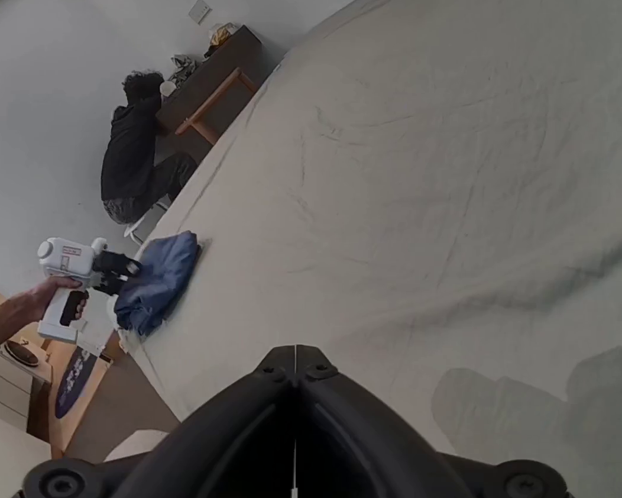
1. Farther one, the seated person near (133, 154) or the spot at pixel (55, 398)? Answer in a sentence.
Of the seated person near (133, 154) and the spot at pixel (55, 398), the more remote from the camera is the spot at pixel (55, 398).
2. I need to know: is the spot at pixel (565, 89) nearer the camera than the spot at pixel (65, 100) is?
Yes.
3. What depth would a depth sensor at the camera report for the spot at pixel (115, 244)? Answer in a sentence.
The spot at pixel (115, 244) is at a depth of 1.96 m.
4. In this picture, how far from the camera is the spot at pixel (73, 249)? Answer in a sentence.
Seen from the camera, the spot at pixel (73, 249) lies at a depth of 0.54 m.
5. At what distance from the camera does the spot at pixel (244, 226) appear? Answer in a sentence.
The range from the camera to the spot at pixel (244, 226) is 0.56 m.
